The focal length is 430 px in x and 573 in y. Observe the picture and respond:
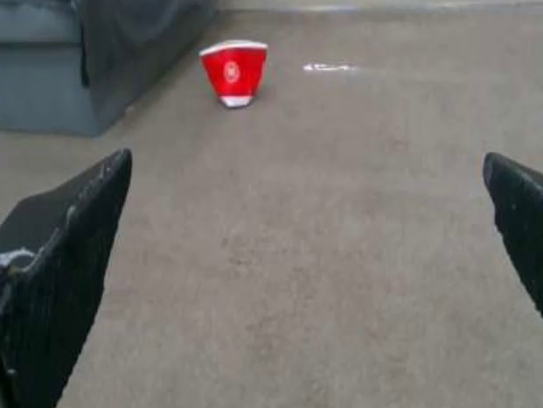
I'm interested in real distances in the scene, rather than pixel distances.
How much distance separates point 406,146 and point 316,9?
761 millimetres

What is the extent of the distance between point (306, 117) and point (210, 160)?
226 millimetres

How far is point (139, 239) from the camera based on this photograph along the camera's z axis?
0.67m

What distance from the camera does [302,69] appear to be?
3.577 ft

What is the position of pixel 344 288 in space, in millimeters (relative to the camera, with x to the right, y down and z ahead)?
(95, 82, 566)

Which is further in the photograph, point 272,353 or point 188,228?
point 188,228

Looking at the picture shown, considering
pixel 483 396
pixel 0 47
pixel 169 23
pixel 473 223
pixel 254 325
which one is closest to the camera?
pixel 483 396

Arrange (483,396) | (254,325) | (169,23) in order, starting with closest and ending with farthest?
(483,396)
(254,325)
(169,23)

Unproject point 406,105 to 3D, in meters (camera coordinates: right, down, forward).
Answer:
(0.289, -0.158, 0.921)

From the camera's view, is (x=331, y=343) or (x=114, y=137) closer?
(x=331, y=343)

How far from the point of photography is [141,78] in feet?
3.38

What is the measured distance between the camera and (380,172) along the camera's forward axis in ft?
2.46

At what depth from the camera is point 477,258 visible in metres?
0.59

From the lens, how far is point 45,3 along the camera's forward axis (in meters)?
0.77

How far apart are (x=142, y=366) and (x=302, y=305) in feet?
0.66

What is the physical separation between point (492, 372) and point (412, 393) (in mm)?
91

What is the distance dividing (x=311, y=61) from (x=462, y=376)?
78.6cm

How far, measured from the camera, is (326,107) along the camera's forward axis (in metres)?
0.94

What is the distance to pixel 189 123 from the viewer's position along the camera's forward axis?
0.93m

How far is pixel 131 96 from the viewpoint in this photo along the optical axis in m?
1.01

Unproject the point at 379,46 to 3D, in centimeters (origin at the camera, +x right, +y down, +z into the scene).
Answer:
(29.7, -32.3, 116.9)

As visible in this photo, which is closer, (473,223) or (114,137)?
(473,223)

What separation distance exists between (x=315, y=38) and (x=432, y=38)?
325mm
